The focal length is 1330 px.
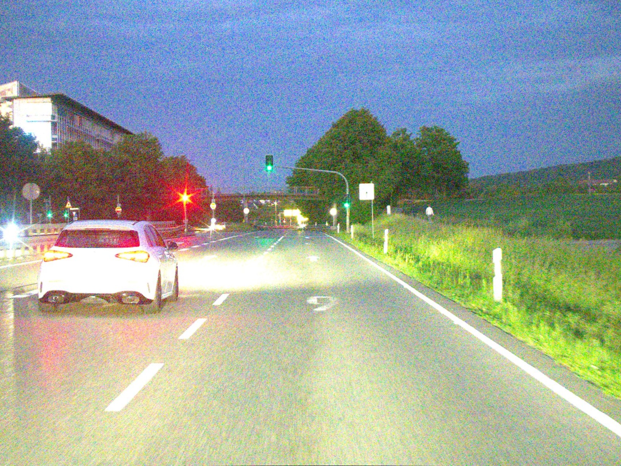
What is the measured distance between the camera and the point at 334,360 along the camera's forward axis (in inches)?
552

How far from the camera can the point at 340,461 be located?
831 centimetres

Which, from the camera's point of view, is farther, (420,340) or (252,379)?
(420,340)

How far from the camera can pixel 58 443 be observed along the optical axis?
29.3 feet

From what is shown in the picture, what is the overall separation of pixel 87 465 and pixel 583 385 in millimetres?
5462

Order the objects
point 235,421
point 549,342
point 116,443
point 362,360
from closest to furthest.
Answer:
point 116,443
point 235,421
point 362,360
point 549,342

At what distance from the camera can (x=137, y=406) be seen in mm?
10578

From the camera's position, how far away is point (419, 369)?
521 inches

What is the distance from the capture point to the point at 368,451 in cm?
862

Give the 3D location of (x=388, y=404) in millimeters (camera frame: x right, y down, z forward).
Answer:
(631, 1374, 10774)

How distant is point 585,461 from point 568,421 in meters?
1.55

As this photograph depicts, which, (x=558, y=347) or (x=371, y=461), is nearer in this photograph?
(x=371, y=461)

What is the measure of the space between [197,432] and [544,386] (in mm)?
3794

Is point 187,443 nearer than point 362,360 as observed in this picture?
Yes

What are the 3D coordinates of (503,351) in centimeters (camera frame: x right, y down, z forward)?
(218, 133, 1502)

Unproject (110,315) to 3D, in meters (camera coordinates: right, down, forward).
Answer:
(-2.97, 1.21, 19.77)

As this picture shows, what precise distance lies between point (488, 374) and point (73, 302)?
749cm

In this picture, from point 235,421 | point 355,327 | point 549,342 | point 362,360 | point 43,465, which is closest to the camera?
point 43,465

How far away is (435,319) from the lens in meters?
19.6

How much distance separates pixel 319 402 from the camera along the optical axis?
10.9 m

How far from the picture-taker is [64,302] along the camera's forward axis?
18.4 meters

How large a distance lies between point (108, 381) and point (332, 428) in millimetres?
3279

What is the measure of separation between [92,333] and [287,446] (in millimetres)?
8572
